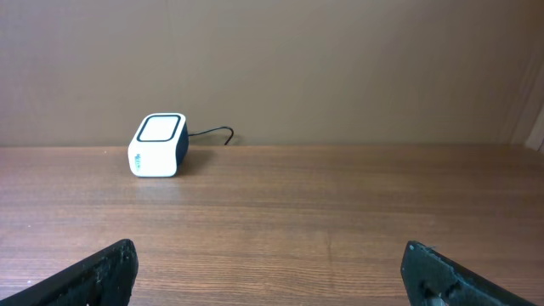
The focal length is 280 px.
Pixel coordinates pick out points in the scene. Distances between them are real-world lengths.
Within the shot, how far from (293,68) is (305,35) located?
6.7cm

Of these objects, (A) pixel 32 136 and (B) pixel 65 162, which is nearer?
(B) pixel 65 162

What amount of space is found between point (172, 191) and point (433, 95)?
56.0 cm

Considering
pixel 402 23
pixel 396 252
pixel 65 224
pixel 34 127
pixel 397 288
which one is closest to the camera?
pixel 397 288

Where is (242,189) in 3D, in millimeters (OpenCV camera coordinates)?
(-45, 64, 467)

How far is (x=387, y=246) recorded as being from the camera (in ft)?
1.130

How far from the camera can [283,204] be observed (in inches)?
16.91

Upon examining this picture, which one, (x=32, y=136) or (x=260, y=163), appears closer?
(x=260, y=163)

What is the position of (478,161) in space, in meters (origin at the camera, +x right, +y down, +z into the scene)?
(0.415, 0.018, 0.544)

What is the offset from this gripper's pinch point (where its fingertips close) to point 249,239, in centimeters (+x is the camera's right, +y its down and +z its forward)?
(-2.6, 7.9, 26.7)

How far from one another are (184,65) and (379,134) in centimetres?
45.3

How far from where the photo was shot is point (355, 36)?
538mm

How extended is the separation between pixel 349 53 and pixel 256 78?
196 mm

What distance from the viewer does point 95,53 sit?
0.568m

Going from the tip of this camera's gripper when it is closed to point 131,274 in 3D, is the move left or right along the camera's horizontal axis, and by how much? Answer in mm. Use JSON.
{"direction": "left", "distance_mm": 46}

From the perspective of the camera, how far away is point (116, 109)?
62.1 centimetres

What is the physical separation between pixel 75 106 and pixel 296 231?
1.897 feet

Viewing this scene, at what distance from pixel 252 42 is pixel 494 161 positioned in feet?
1.763

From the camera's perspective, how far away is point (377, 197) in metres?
0.439

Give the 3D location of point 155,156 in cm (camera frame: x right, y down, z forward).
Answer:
(-20.4, 0.9, 49.0)

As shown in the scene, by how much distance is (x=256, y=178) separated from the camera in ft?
1.643

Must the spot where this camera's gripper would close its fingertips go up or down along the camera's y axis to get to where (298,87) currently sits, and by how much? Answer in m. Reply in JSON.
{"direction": "up", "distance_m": 0.173}

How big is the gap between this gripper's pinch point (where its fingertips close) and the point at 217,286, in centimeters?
23.7

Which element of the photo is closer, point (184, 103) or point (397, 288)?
point (397, 288)

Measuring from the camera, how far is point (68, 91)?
60.6 cm

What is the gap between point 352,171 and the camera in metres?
0.516

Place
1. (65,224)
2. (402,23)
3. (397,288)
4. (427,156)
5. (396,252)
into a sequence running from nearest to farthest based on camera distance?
(397,288) → (396,252) → (65,224) → (402,23) → (427,156)
